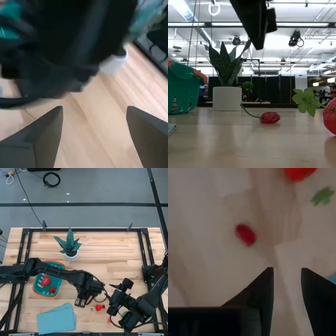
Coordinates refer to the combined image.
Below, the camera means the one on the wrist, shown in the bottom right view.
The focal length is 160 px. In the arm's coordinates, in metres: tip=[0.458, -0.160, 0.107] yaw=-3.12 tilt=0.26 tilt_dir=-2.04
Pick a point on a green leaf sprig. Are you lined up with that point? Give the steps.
Green leaf sprig: pixel (322, 196)
Going straight down, the gripper lands at: (270, 253)
Gap right in the image ≈ 0.069 m
Gap up in the image ≈ 0.075 m
Image right, in the arm's axes = (cos(yaw), sin(yaw)) = (cos(-3.12), sin(-3.12)) = (-1.000, -0.022)
Image up, in the arm's axes = (-sin(yaw), cos(yaw)) = (0.022, -1.000)
Move = gap right × image right + gap up × image up = 0.069 × (-1.000, -0.022) + 0.075 × (0.022, -1.000) = (-0.067, -0.077) m
New position = tip + move = (0.458, -0.160) + (-0.067, -0.077) = (0.391, -0.237) m
Distance to move = √((-0.067)² + (-0.077)²) = 0.102 m
Lined up (within 0.02 m)? 0.102 ≥ 0.02, so no
